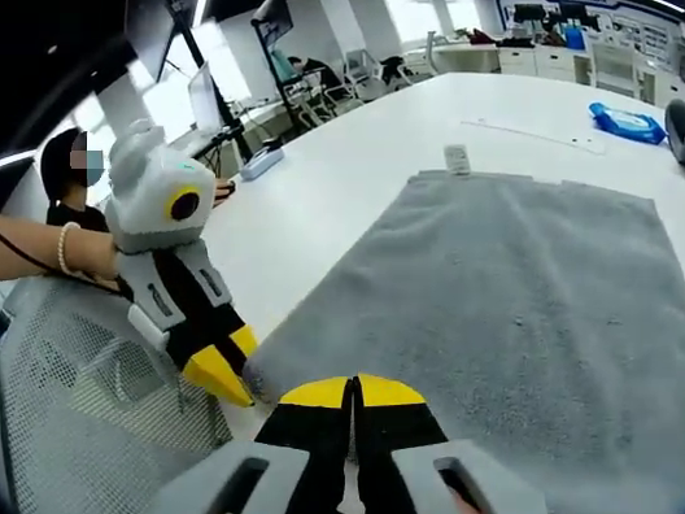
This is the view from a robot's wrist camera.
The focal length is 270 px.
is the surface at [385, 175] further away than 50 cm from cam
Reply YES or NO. NO.
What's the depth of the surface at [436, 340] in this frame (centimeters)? Approx. 18.1 cm.
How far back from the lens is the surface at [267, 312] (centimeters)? Approx. 27.0 cm.
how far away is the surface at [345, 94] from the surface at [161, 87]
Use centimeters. Approx. 303.5 cm.
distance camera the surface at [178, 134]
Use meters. Approx. 3.563 m.
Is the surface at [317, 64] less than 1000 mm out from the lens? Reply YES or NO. NO.
